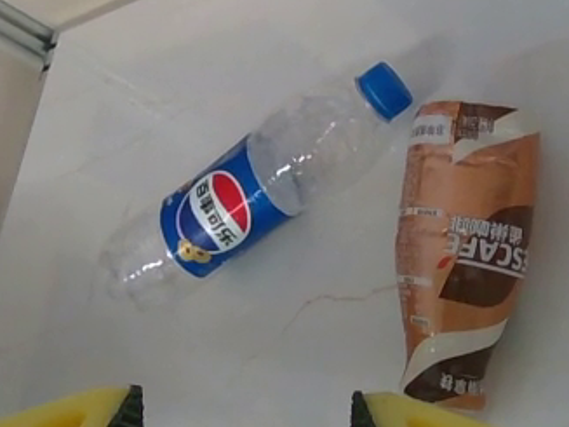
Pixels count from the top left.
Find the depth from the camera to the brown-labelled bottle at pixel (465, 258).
Looks like 30.0 cm.
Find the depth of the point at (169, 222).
Looks like 42.6 cm.
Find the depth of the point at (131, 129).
Looks like 58.8 cm.
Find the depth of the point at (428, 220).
Looks like 30.9 cm.
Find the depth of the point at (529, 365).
Looks like 32.0 cm.
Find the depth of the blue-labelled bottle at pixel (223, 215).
Looks like 40.5 cm.
